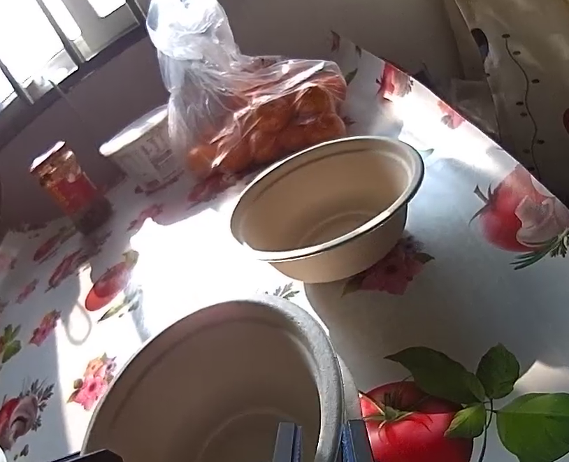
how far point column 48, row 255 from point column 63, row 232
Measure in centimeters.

6.1 cm

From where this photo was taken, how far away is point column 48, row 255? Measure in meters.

0.648 m

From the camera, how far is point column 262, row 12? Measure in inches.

25.9 in

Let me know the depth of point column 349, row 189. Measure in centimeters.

31.3 cm

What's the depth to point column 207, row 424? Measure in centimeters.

19.1 cm

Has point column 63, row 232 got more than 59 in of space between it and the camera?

no

